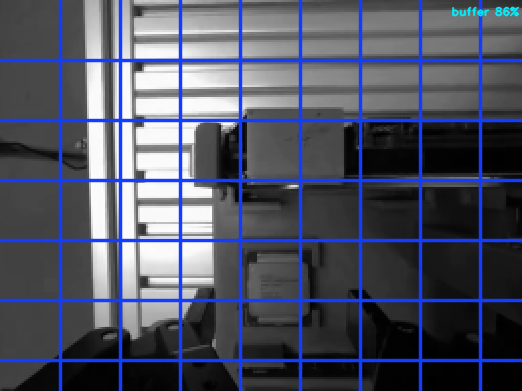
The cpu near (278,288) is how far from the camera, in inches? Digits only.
9.1
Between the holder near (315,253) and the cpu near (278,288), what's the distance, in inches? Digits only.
1.3
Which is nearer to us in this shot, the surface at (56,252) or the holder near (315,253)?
holder near (315,253)
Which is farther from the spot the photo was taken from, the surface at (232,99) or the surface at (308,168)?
surface at (232,99)
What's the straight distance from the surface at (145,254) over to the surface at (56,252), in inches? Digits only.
40.0
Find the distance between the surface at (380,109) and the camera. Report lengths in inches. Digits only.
9.8
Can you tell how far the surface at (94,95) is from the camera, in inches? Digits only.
9.7
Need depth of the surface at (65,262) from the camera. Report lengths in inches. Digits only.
42.6
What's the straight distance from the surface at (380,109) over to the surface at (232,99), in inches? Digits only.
4.2
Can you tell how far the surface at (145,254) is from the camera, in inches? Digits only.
9.9
